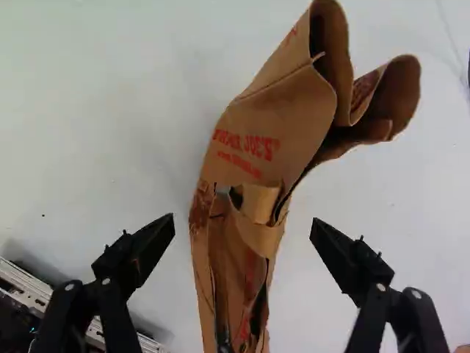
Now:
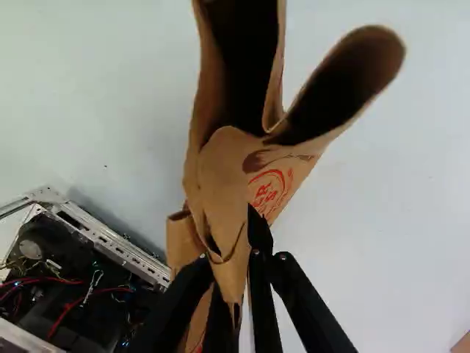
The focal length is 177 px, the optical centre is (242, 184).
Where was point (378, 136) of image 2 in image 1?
[343, 169]
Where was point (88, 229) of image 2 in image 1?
[22, 292]
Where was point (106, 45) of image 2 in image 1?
[44, 86]
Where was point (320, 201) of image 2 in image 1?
[291, 237]
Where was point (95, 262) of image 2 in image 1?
[32, 329]
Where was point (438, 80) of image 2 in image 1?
hidden
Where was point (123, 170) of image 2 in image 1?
[65, 218]
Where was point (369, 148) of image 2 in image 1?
[335, 181]
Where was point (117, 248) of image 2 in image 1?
hidden
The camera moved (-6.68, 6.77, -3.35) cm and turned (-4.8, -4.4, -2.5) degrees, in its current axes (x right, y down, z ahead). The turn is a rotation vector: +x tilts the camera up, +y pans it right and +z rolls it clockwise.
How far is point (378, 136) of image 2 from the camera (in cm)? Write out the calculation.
Match in image 1: (343, 169)
Lens distortion: small
Without the rotation = (343, 169) rotated by (4.8, 4.4, 2.5) degrees = (364, 158)
Disparity in y = 158 - 136 = 22 px
Pixels from centre = 158 - 184 = -26 px
Depth = (focal length * move down - pixels from centre * move ahead) / disparity = (177 * 6.77 - (-26) * (-3.35)) / 22 = (1198.29 - 87.1) / 22 = 1111.19 / 22 = 50.5 cm
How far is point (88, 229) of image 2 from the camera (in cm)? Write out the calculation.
Match in image 1: (22, 292)
Lens distortion: too large to triangulate
Depth: about 44.8 cm
